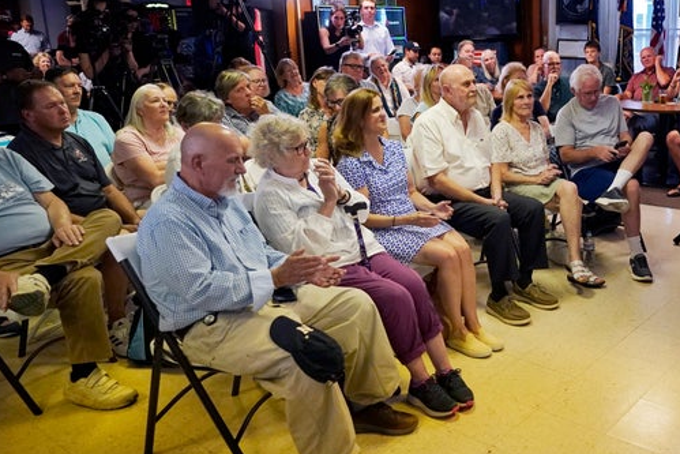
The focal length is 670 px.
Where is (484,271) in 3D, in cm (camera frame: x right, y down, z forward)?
(85, 27, 388)

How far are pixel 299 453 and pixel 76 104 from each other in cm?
234

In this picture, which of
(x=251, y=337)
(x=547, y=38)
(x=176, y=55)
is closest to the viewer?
(x=251, y=337)

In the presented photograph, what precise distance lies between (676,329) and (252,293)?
2.07 metres

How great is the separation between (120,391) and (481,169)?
6.61 ft

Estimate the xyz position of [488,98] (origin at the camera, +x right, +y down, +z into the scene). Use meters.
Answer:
(1.08, -0.93, 4.79)

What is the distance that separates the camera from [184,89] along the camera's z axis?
6.34m

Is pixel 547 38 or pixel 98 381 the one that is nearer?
pixel 98 381

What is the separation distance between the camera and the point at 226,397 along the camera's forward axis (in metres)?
2.67

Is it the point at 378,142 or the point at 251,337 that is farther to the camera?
the point at 378,142

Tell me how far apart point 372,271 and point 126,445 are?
1.07 m

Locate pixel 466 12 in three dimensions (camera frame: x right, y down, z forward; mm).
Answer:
(1891, -3187, 9805)

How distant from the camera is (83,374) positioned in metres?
2.71

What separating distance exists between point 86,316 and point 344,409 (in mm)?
1189

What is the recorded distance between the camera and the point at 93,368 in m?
2.72

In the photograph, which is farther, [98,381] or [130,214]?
[130,214]

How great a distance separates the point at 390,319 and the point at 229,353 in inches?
25.3

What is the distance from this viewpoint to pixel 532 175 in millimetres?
3692

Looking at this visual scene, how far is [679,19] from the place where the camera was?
9.13m

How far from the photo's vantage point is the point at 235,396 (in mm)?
2673

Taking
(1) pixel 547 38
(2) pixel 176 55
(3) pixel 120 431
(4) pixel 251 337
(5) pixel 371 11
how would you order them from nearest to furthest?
(4) pixel 251 337
(3) pixel 120 431
(2) pixel 176 55
(5) pixel 371 11
(1) pixel 547 38

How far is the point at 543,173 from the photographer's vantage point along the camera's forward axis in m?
3.66

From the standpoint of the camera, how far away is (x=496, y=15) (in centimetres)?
976
